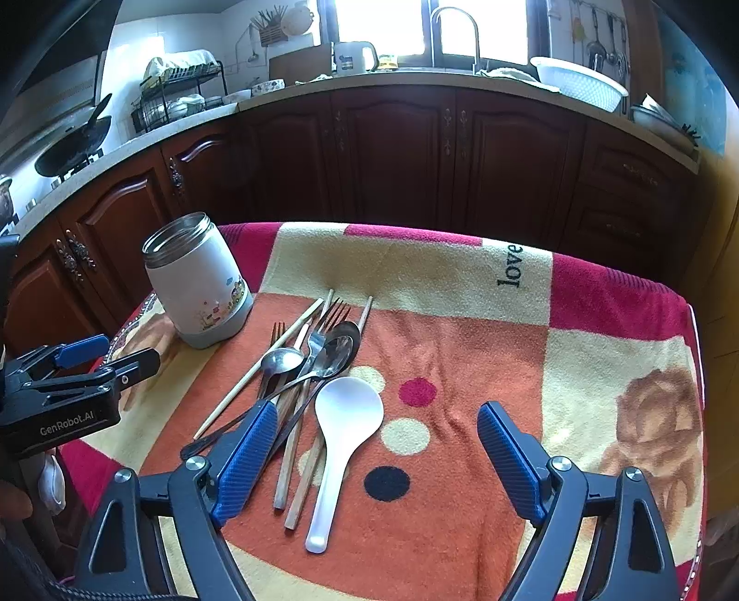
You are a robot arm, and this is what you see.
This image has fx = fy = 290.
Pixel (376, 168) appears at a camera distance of 35 in.
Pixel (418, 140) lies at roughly 30 in from the camera.
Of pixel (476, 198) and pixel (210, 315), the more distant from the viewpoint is pixel (476, 198).
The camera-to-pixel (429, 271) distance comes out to 12 in.
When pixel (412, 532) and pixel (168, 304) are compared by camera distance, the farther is pixel (168, 304).
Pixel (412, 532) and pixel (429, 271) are 10 in apart.
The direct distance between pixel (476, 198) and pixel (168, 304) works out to 36 in.
